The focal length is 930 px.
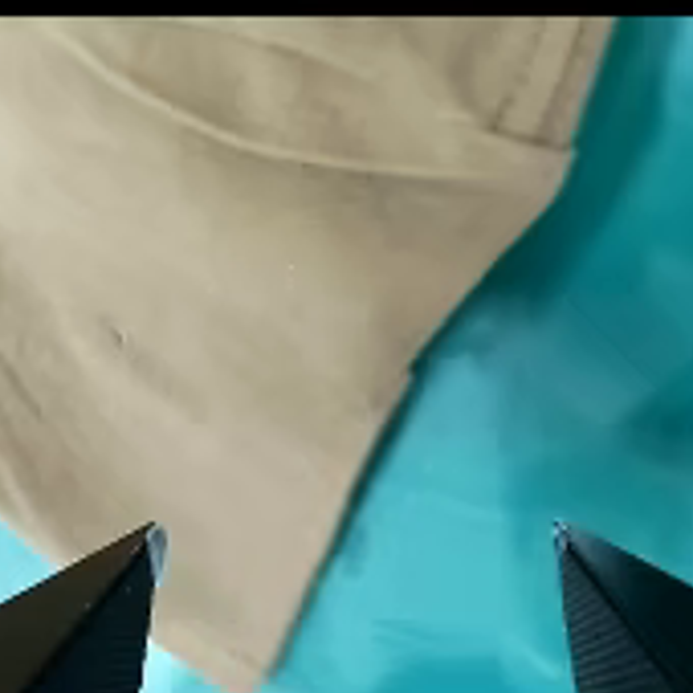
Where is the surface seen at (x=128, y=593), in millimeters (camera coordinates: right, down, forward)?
(-34, 38, 142)

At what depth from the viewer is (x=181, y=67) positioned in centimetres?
16.2

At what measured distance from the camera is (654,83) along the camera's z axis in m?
0.134

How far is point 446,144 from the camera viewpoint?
0.149 meters

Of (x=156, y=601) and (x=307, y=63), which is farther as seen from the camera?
(x=156, y=601)

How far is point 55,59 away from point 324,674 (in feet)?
0.527

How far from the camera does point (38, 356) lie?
0.726 feet

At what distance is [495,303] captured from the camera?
16.1cm

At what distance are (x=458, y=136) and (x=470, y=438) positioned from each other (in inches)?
2.31

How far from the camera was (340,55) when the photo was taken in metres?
0.149

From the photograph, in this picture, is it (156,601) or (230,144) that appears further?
(156,601)

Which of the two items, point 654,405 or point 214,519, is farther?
point 214,519

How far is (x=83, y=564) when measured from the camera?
139mm

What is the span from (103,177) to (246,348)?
0.142 ft

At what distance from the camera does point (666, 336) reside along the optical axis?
0.495ft

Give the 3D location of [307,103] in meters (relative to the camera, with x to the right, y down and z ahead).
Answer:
(-0.006, -0.040, 0.156)

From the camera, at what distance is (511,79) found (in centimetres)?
14.0

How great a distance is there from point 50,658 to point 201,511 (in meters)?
0.112

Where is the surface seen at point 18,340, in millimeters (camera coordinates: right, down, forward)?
(-79, -2, 222)

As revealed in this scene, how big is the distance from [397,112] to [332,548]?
10.4 centimetres

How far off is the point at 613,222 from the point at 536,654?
0.335 feet
